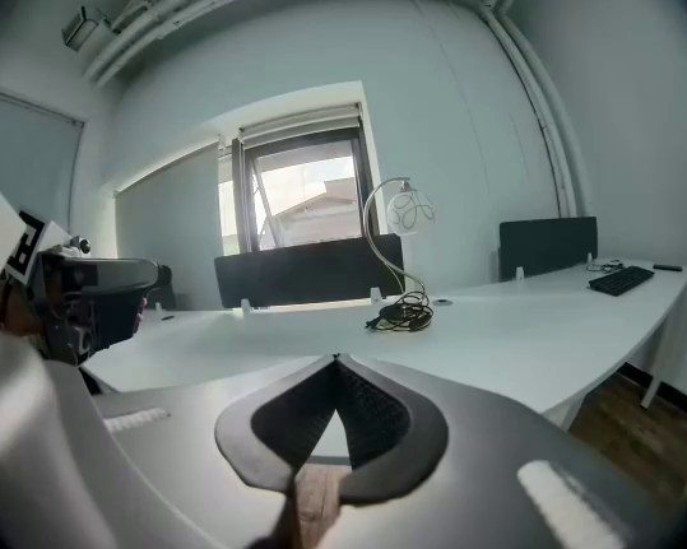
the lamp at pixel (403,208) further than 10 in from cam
yes
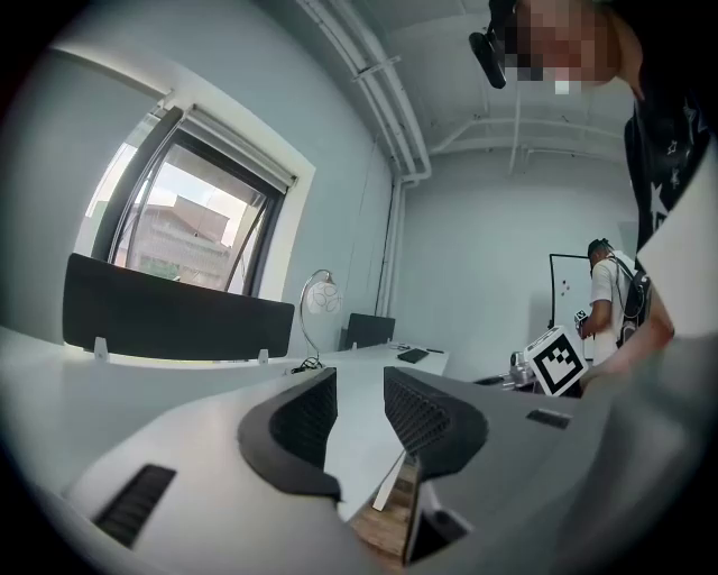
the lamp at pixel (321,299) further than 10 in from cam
yes
